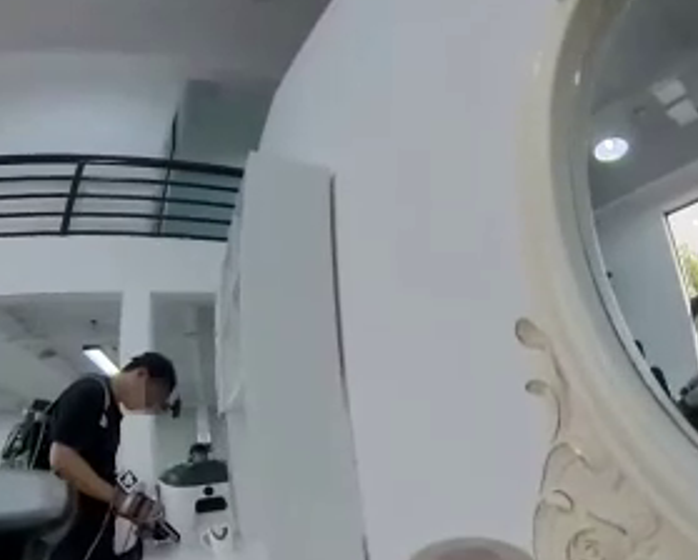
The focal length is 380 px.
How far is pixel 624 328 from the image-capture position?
257 millimetres

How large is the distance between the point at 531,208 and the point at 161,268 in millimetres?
3096

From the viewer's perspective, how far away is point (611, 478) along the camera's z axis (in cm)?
21.8

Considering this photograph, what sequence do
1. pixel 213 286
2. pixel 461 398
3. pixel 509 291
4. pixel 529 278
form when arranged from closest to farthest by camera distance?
1. pixel 529 278
2. pixel 509 291
3. pixel 461 398
4. pixel 213 286

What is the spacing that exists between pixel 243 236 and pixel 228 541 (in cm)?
93.7

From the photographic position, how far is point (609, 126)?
32.2 centimetres

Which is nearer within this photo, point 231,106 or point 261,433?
point 261,433

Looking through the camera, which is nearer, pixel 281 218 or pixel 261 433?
pixel 261 433

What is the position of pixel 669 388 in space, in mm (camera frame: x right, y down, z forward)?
(248, 73, 217)

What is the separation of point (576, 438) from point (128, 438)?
287.9 centimetres

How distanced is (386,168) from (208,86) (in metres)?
4.247

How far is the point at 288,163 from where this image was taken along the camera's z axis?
1.174 metres

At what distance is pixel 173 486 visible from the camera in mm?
1845

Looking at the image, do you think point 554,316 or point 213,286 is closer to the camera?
point 554,316

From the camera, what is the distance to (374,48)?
3.438 feet

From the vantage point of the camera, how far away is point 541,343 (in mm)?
311

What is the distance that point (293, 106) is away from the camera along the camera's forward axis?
6.841 feet

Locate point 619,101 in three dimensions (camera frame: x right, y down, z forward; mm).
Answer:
(247, -198, 316)

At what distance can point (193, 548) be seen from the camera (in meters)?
1.162

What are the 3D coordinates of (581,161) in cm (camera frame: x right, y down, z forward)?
(21.3, -12.8, 32.8)

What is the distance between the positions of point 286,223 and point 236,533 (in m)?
1.034

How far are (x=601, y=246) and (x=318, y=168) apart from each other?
1005mm

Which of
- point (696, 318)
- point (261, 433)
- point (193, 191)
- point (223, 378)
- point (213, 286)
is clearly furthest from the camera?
point (193, 191)
